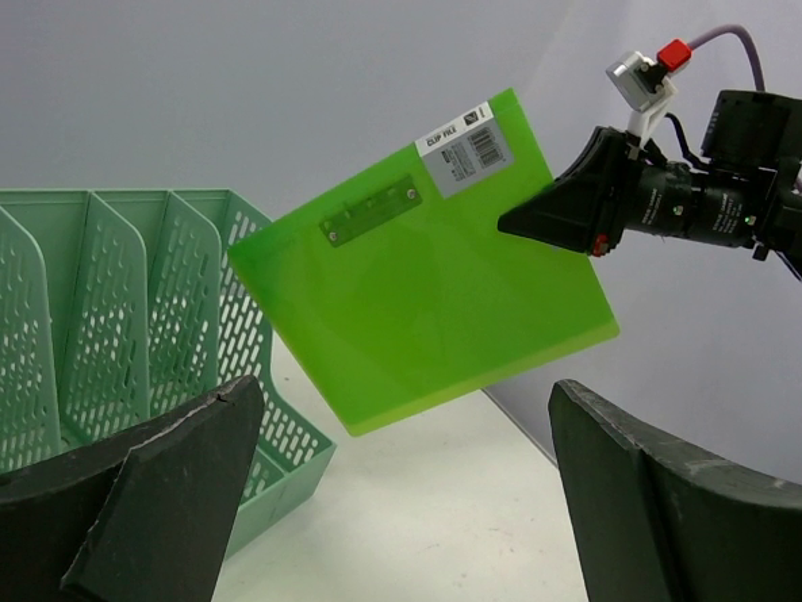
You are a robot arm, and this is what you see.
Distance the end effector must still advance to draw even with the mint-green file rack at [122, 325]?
The mint-green file rack at [122, 325] is 8.7 in ahead.
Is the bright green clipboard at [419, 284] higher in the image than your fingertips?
Yes.
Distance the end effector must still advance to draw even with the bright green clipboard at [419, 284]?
The bright green clipboard at [419, 284] is 10.6 in ahead.
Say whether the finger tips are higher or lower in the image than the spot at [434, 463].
In the image, the finger tips appear higher than the spot at [434, 463].
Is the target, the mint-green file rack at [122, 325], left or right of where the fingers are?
Should be left.
